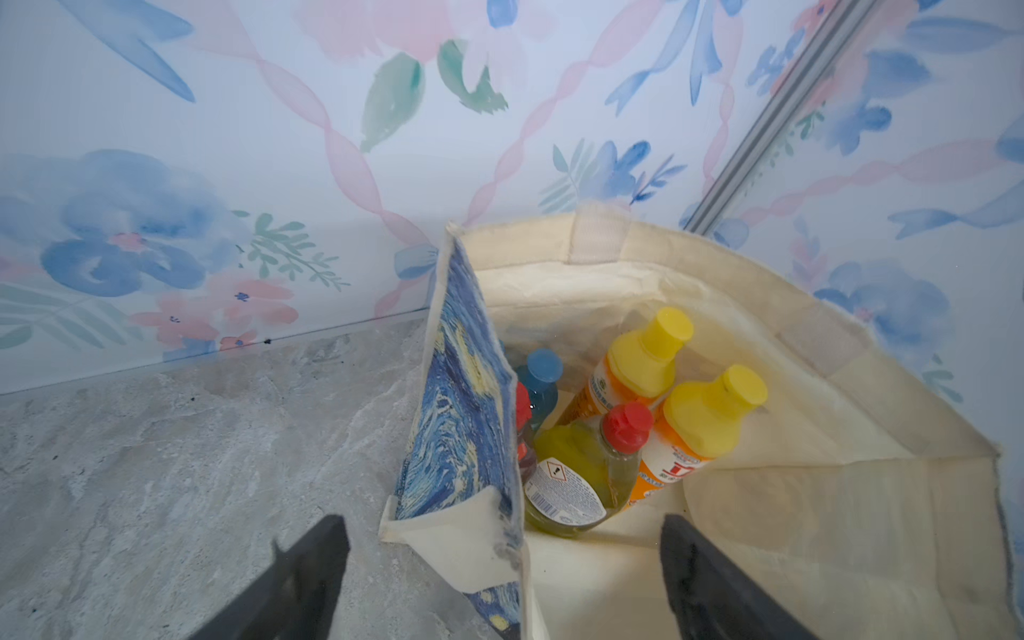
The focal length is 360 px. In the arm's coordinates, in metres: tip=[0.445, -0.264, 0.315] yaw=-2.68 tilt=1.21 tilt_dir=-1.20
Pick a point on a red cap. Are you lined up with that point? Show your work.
Red cap: pixel (627, 423)
Spot straight below the gripper: (431, 624)
Gap right in the picture ~ 0.105 m
Gap up in the picture ~ 0.088 m
Picture right, in the arm's axes = (cos(yaw), sin(yaw)) = (cos(-2.68), sin(-2.68)) = (-0.895, -0.445)
Picture up, in the arm's axes = (-sin(yaw), cos(yaw)) = (0.445, -0.895)
Move = gap right * picture right + gap up * picture up = 0.105 * (-0.895, -0.445) + 0.088 * (0.445, -0.895) = (-0.055, -0.125) m
Target = tip + move = (0.445, -0.264) + (-0.055, -0.125) = (0.390, -0.389) m
Length of the move = sqrt((-0.055)**2 + (-0.125)**2) = 0.137 m
Lined up (within 0.02 m)? 0.137 >= 0.02, so no
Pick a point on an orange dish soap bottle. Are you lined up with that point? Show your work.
Orange dish soap bottle: pixel (634, 374)
Spot straight below the gripper: (431, 624)
Gap right in the picture ~ 0.123 m
Gap up in the picture ~ 0.129 m
Picture right, in the arm's axes = (cos(yaw), sin(yaw)) = (cos(-2.68), sin(-2.68)) = (-0.895, -0.445)
Picture up, in the arm's axes = (-sin(yaw), cos(yaw)) = (0.445, -0.895)
Move = gap right * picture right + gap up * picture up = 0.123 * (-0.895, -0.445) + 0.129 * (0.445, -0.895) = (-0.053, -0.170) m
Target = tip + move = (0.445, -0.264) + (-0.053, -0.170) = (0.392, -0.434) m
Length of the move = sqrt((-0.053)**2 + (-0.170)**2) = 0.178 m
Lined up (within 0.02 m)? 0.178 >= 0.02, so no
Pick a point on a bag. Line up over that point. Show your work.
Bag: pixel (848, 505)
Spot straight below the gripper: (431, 624)
Gap right in the picture ~ 0.272 m
Gap up in the picture ~ 0.052 m
Picture right, in the arm's axes = (cos(yaw), sin(yaw)) = (cos(-2.68), sin(-2.68)) = (-0.895, -0.445)
Picture up, in the arm's axes = (-sin(yaw), cos(yaw)) = (0.445, -0.895)
Move = gap right * picture right + gap up * picture up = 0.272 * (-0.895, -0.445) + 0.052 * (0.445, -0.895) = (-0.220, -0.168) m
Target = tip + move = (0.445, -0.264) + (-0.220, -0.168) = (0.225, -0.432) m
Length of the move = sqrt((-0.220)**2 + (-0.168)**2) = 0.277 m
Lined up before moving (within 0.02 m)? 0.277 >= 0.02, so no
